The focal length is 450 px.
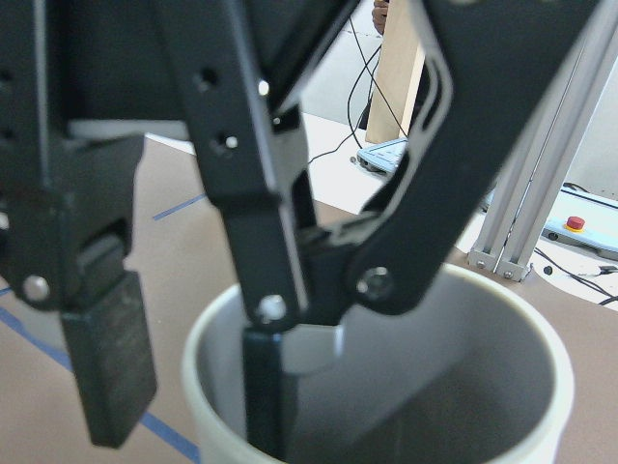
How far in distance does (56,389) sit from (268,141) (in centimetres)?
36.1

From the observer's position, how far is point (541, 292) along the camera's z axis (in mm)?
527

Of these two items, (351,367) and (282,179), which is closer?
(282,179)

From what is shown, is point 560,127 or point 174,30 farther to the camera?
point 560,127

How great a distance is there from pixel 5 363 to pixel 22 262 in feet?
1.164

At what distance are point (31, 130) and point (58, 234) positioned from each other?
0.019 metres

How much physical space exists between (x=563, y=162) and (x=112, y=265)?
47.8cm

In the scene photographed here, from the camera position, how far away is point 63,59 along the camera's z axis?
0.246ft

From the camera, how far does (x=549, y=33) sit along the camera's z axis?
6.3 centimetres

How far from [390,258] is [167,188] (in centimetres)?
63.0

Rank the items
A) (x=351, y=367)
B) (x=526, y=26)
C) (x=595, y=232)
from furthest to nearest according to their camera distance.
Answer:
1. (x=595, y=232)
2. (x=351, y=367)
3. (x=526, y=26)

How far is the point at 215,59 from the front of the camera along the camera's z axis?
0.224 feet

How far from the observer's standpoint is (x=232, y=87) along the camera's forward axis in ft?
0.229

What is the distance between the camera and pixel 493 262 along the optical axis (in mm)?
539

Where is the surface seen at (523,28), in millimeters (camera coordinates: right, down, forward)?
(30, -29, 63)

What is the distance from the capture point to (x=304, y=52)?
0.074 m

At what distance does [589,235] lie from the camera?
83.5cm

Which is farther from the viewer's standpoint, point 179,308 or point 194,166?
point 194,166

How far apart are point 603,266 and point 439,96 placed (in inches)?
34.12

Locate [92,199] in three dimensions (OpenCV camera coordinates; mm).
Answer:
(-43, -6, 89)

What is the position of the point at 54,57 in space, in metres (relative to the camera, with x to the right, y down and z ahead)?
(-0.042, -0.028, 0.073)

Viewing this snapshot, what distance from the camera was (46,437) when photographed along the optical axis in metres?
0.313

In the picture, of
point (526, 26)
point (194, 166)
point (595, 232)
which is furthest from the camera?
point (595, 232)
